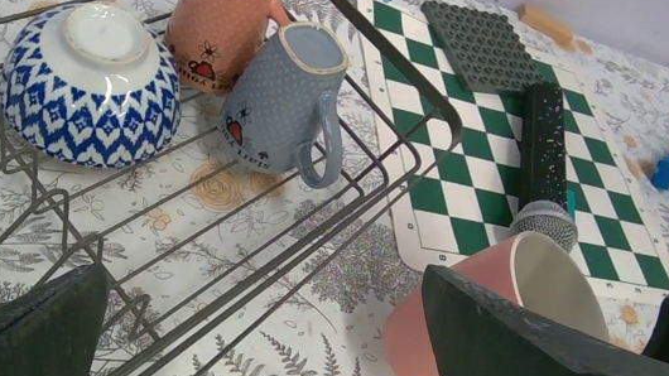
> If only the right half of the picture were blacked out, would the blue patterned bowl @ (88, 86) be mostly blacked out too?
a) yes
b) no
b) no
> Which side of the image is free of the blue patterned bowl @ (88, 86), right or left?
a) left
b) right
b) right
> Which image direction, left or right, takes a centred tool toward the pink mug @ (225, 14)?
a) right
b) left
b) left
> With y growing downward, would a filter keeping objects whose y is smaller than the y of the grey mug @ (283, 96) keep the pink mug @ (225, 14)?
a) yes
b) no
a) yes
